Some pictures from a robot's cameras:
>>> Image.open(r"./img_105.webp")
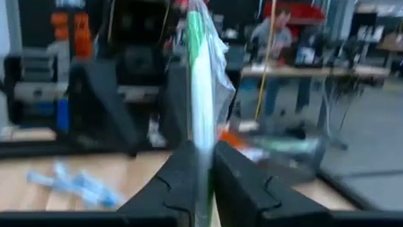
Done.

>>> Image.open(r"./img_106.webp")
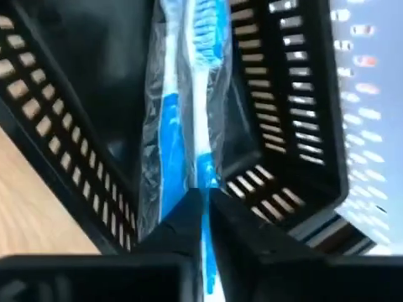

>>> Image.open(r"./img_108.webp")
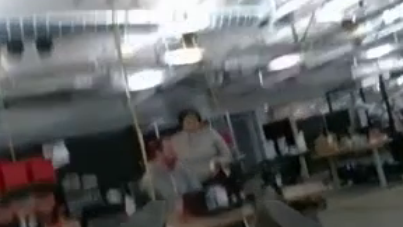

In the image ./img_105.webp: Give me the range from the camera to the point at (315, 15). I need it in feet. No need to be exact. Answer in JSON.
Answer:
{"answer_ft": 13}
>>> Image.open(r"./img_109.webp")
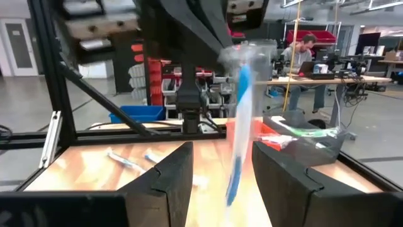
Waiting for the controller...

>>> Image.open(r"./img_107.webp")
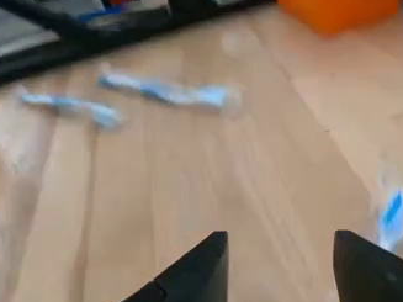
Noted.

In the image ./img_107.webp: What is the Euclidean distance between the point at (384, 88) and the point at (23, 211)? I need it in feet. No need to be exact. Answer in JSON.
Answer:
{"answer_ft": 1}
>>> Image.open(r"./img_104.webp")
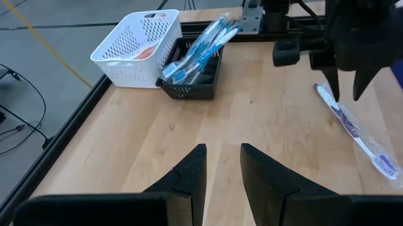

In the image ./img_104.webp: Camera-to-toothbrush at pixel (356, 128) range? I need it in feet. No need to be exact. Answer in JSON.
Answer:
{"answer_ft": 1}
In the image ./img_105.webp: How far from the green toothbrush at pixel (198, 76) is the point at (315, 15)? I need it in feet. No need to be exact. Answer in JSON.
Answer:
{"answer_ft": 15}
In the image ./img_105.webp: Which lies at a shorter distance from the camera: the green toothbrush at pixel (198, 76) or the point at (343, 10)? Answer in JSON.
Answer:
{"answer": "green toothbrush at pixel (198, 76)"}
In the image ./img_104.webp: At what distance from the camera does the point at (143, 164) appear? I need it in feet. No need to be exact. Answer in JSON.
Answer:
{"answer_ft": 1}
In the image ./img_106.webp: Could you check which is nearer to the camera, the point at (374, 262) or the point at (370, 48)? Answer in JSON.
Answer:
{"answer": "point at (374, 262)"}
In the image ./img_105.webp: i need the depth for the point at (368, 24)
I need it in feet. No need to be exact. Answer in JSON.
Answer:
{"answer_ft": 15}
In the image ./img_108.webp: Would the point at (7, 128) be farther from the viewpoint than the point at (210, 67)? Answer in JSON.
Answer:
{"answer": false}
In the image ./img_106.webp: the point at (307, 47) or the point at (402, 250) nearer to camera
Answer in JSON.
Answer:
{"answer": "point at (307, 47)"}
